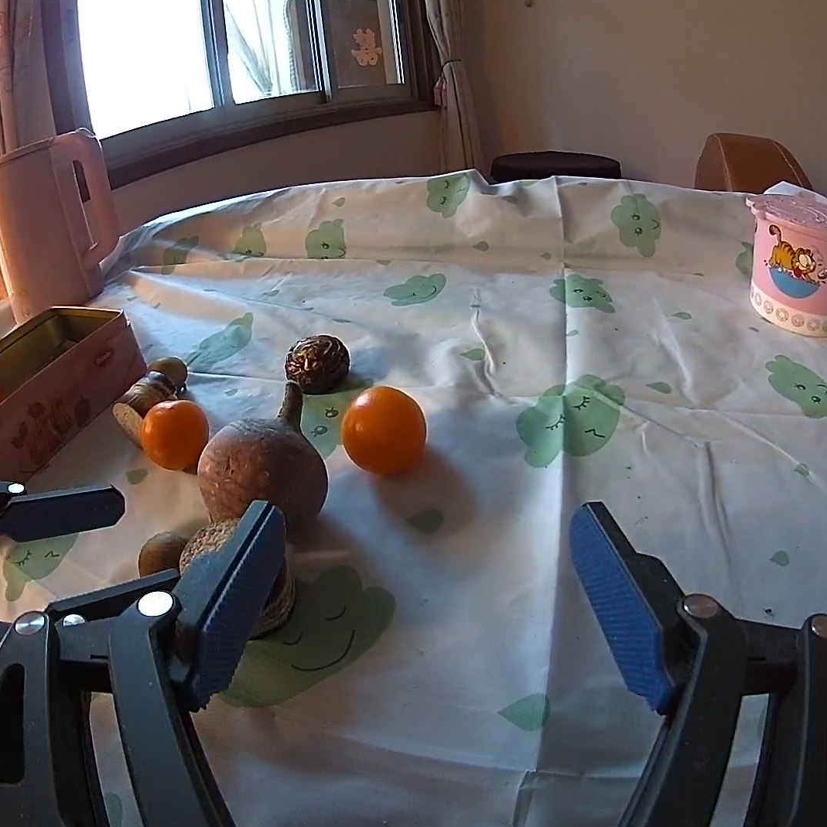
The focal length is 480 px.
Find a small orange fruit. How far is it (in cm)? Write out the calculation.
Position in the image: (382, 426)
Endpoints: (378, 474), (388, 386)
Apparent size = √((388 − 378)² + (474 − 386)²) = 89 px
Actual size ≈ 3.6 cm
Depth = focal length × actual size ÷ apparent size = 480 × 3.6 ÷ 89 = 19.4 cm
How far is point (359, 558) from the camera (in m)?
0.163
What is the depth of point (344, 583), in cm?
15.4
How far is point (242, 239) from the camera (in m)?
0.463
